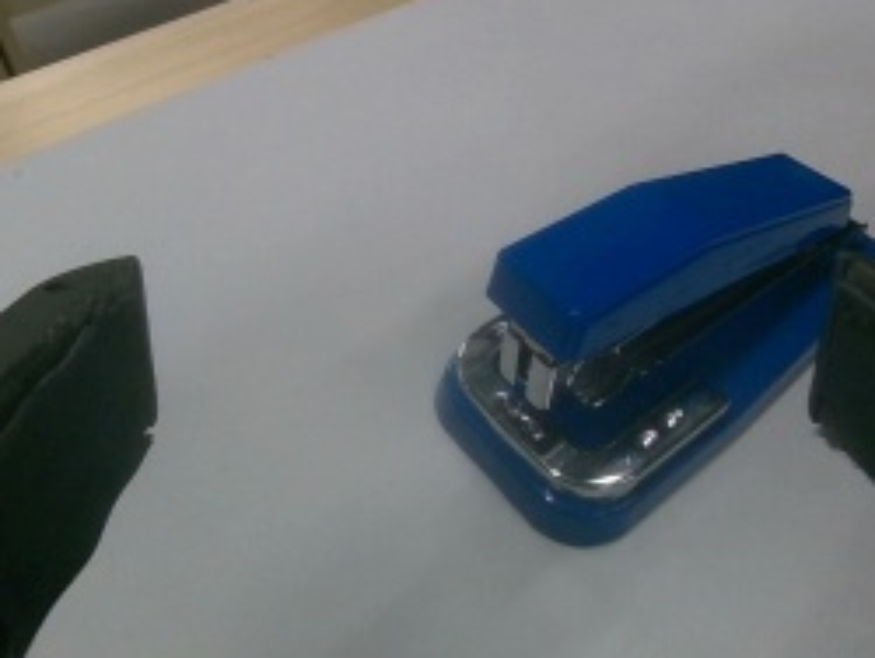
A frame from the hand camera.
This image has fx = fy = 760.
- the blue stapler length: 11.4 cm
- the blue stapler z distance from camera: 15.3 cm
